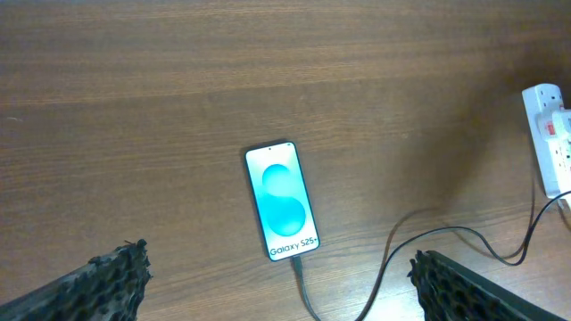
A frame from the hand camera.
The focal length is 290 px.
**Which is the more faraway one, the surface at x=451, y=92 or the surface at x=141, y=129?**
That would be the surface at x=451, y=92.

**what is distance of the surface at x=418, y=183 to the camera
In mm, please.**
Around 468 mm.

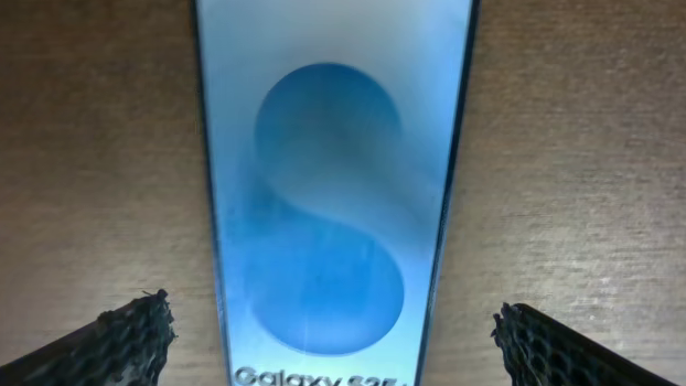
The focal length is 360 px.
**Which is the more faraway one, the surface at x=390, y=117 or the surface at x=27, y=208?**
That would be the surface at x=27, y=208.

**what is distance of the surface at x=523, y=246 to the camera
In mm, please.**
Around 127 mm.

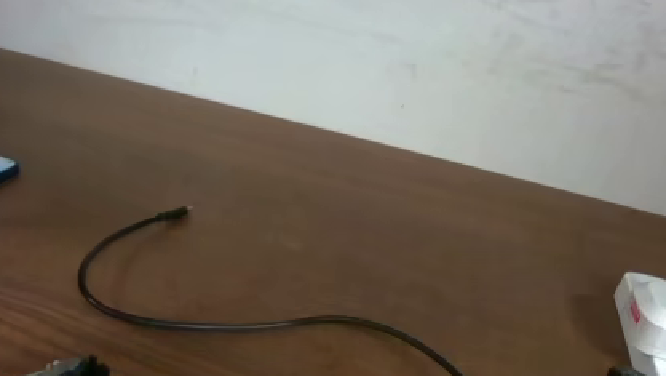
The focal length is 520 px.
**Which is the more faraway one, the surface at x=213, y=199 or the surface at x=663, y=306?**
That would be the surface at x=213, y=199.

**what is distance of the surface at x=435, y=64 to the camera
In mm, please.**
Around 575 mm.

